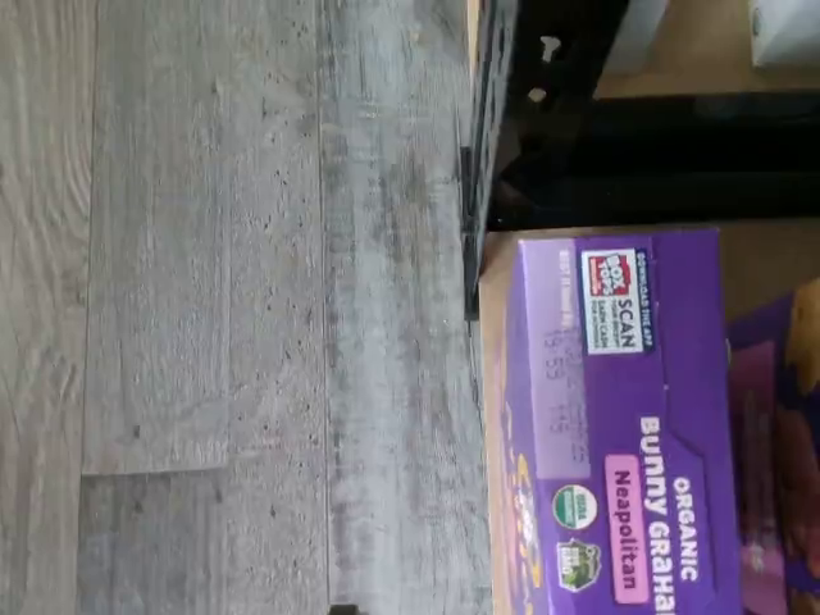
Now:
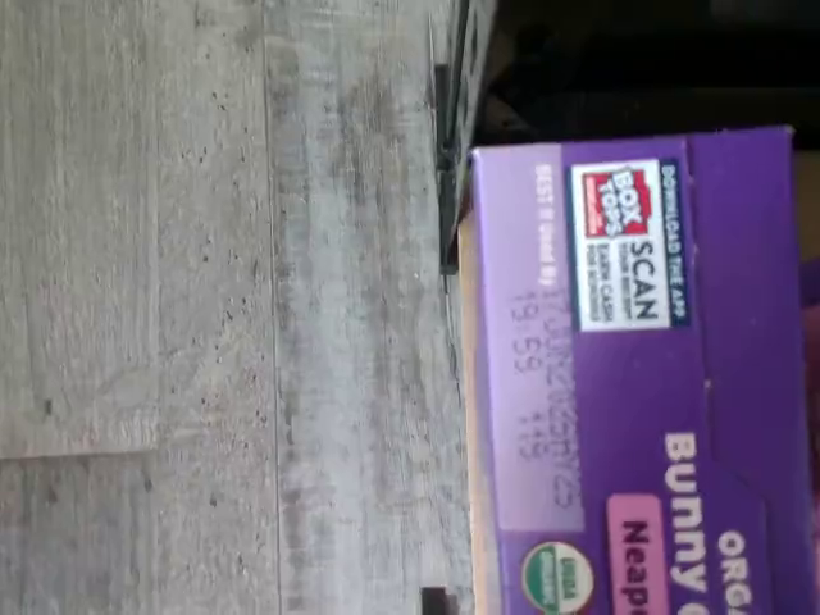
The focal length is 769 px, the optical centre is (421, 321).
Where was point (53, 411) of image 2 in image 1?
[140, 436]
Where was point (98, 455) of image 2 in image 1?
[177, 472]
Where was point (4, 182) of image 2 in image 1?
[104, 245]
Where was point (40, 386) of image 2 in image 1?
[130, 414]
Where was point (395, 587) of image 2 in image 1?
[427, 588]
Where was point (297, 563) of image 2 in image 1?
[343, 565]
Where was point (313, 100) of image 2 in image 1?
[359, 175]
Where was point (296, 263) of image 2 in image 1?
[343, 310]
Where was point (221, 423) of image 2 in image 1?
[279, 446]
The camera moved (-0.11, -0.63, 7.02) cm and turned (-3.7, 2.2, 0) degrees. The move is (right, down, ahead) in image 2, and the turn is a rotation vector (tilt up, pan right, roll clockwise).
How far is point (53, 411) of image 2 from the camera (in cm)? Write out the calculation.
In image 1: (140, 436)
Lens distortion: small
With the camera's turn undone = (140, 436) rotated by (3.7, -2.2, 0) degrees = (108, 387)
Parallax in x = 108 - 53 = 55 px
Pixels from centre = 108 - 421 = -313 px
Depth = (focal length * move right - pixels from centre * move ahead) / parallax = (769 * (-0.11) - (-313) * 7.02) / 55 = (-84.59 - (-2197.26)) / 55 = 2112.67 / 55 = 38.4 cm
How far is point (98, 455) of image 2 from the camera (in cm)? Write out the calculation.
In image 1: (177, 472)
Lens distortion: small
With the camera's turn undone = (177, 472) rotated by (3.7, -2.2, 0) degrees = (147, 423)
Parallax in x = 147 - 98 = 49 px
Pixels from centre = 147 - 421 = -274 px
Depth = (focal length * move right - pixels from centre * move ahead) / parallax = (769 * (-0.11) - (-274) * 7.02) / 49 = (-84.59 - (-1923.48)) / 49 = 1838.89 / 49 = 37.5 cm
